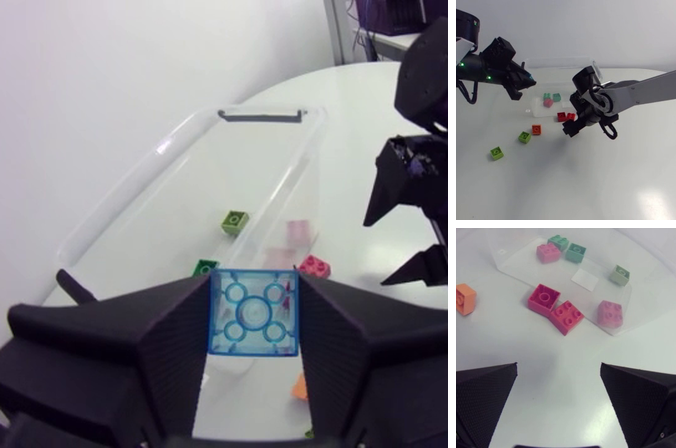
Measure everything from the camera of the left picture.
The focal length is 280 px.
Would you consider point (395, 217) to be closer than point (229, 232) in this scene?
Yes

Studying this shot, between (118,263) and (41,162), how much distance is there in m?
0.302

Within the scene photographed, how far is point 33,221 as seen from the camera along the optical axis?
448 millimetres

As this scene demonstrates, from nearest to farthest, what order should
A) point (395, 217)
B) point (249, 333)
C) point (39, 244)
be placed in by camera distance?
1. point (249, 333)
2. point (395, 217)
3. point (39, 244)

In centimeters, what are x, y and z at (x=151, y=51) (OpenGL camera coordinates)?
(-17.3, 37.9, -53.2)

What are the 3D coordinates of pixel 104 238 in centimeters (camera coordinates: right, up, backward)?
(-12.8, -1.7, -28.2)

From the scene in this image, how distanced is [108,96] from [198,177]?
0.992ft

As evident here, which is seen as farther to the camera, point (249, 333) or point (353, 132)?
point (353, 132)

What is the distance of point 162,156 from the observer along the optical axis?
33.3cm

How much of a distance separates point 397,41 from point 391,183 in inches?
46.48

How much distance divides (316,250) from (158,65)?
52.3 cm

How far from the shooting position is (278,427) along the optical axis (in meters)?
0.231

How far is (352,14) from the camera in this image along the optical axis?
1.039m

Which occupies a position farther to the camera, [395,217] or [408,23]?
[408,23]

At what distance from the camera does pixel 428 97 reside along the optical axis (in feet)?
0.386

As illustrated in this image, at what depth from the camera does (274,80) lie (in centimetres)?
88.8

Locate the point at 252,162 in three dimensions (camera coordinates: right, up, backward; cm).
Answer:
(3.6, 8.1, -36.2)

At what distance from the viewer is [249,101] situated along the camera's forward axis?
775 mm

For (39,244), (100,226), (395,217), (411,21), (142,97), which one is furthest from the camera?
(411,21)

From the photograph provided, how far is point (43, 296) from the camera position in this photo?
0.491m

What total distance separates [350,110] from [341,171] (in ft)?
0.760

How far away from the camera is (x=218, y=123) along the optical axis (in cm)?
34.4

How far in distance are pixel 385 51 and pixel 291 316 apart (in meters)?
1.461
